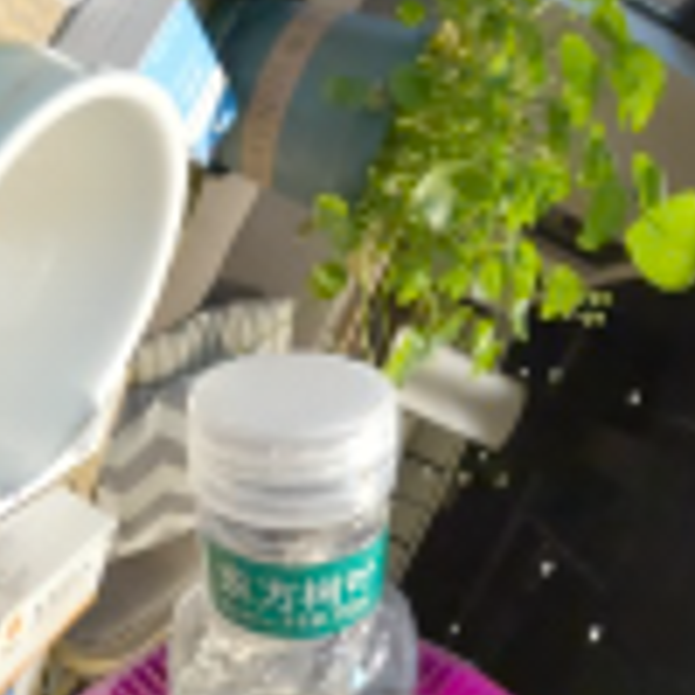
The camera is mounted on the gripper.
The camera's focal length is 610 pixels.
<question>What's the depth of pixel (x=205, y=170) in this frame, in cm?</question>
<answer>39.3cm</answer>
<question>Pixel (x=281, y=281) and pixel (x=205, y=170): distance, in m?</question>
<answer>0.952m</answer>
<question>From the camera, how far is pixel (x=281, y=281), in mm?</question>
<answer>1344mm</answer>
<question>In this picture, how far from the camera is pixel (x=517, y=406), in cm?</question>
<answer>524.8cm</answer>
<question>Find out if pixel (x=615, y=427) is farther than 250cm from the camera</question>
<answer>yep</answer>
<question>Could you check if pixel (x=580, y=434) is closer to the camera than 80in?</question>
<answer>nope</answer>
